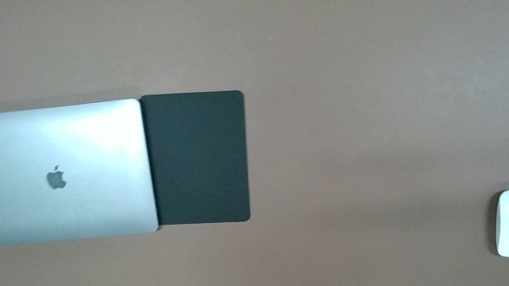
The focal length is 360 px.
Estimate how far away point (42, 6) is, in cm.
53.3
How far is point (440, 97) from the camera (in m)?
0.56
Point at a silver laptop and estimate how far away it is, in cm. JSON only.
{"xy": [60, 173], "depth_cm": 56.4}
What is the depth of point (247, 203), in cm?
58.2
